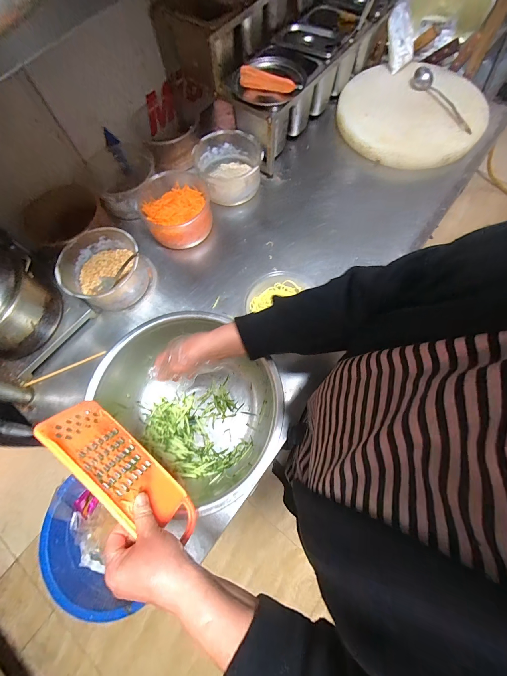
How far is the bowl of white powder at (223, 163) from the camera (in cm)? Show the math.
Opposite edges: (227, 129), (227, 206)
True size ≈ 20.9 cm
Size in pixels = 206 - 129 = 77 px
Focal length ≈ 270 px
Depth = focal length × true size / size in pixels = 270 × 20.9 / 77 = 73.3 cm
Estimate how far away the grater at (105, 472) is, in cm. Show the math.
Opposite edges: (58, 412), (185, 543)
True size ≈ 24.4 cm
Size in pixels = √((185 - 58)² + (543 - 412)²) = 182 px
Depth = focal length × true size / size in pixels = 270 × 24.4 / 182 = 36.2 cm
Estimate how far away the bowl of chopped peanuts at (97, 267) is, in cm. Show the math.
Opposite edges: (54, 270), (155, 270)
True size ≈ 23.7 cm
Size in pixels = 155 - 54 = 101 px
Depth = focal length × true size / size in pixels = 270 × 23.7 / 101 = 63.4 cm
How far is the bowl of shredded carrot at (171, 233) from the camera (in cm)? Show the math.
Opposite edges: (175, 171), (175, 250)
True size ≈ 20.4 cm
Size in pixels = 250 - 171 = 79 px
Depth = focal length × true size / size in pixels = 270 × 20.4 / 79 = 69.7 cm
